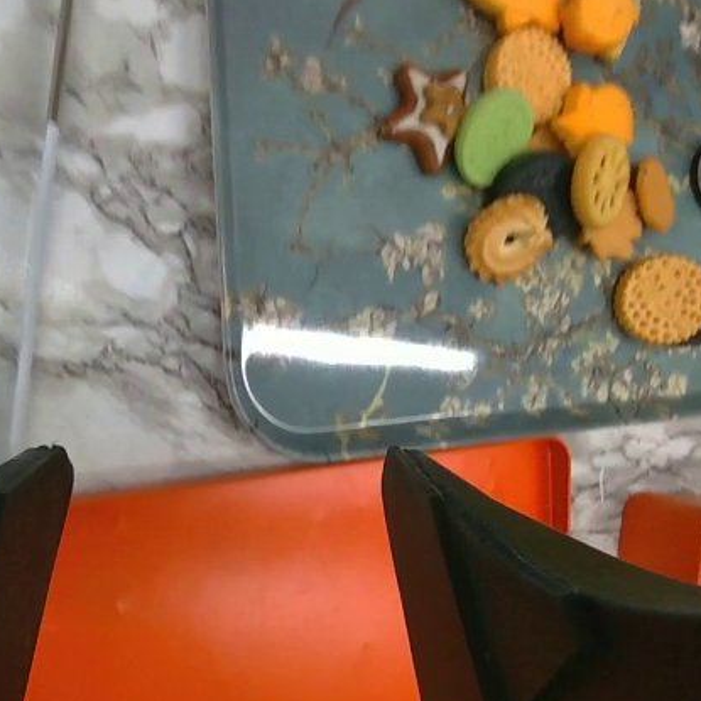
With the camera turning rightward, would whatever is at the centre of the current view leave the shot earlier or later than the green round?
Answer: earlier
To centre the green round in the next shot, should the wrist yaw left or right?
Answer: right
